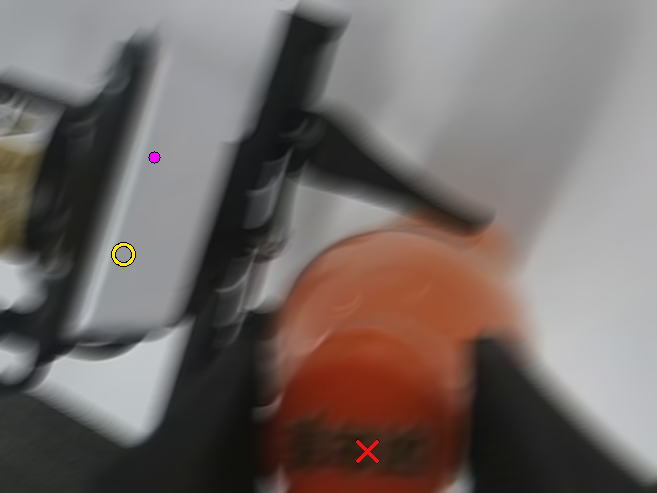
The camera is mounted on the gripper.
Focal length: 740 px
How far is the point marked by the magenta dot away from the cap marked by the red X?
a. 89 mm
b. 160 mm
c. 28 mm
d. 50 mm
a.

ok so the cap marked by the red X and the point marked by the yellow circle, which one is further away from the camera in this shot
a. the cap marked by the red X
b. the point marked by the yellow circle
b.

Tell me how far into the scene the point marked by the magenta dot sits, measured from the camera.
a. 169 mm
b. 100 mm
a.

